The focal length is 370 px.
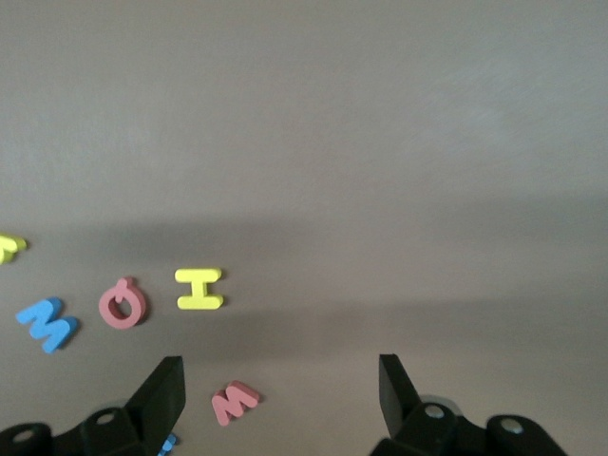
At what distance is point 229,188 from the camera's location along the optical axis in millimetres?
258

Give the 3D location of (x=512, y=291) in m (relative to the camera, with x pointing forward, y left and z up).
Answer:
(0.255, -0.144, -0.043)

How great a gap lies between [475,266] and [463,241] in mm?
20

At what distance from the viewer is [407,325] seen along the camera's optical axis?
0.263 meters

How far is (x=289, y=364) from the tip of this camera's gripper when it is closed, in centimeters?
11.6

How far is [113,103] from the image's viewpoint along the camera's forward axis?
255 millimetres

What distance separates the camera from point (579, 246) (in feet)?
0.813

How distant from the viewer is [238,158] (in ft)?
0.834

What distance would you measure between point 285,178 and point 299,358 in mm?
133

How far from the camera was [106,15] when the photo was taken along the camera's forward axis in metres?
0.247

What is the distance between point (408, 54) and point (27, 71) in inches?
10.38

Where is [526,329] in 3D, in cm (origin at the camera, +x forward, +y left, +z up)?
(25.8, -15.6, -7.1)

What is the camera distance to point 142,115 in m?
0.255

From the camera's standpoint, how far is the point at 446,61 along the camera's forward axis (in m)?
0.238

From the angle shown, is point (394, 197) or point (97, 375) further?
point (97, 375)

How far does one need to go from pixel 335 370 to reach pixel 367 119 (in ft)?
0.593

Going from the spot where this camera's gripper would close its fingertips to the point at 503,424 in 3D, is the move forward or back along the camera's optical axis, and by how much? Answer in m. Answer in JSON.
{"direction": "back", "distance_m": 0.065}

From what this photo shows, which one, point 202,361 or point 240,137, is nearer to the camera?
point 240,137

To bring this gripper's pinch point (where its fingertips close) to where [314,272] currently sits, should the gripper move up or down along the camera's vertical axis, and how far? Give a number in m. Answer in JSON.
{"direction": "up", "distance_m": 0.029}

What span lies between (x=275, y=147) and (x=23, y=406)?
0.290 m

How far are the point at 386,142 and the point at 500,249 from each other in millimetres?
108

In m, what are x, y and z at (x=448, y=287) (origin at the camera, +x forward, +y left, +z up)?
(0.257, -0.100, -0.041)

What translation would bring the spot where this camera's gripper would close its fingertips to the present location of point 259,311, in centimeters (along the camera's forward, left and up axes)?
(10.5, 2.3, 0.0)

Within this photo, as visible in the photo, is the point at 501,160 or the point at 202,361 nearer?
the point at 501,160

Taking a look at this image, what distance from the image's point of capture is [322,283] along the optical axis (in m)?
0.263
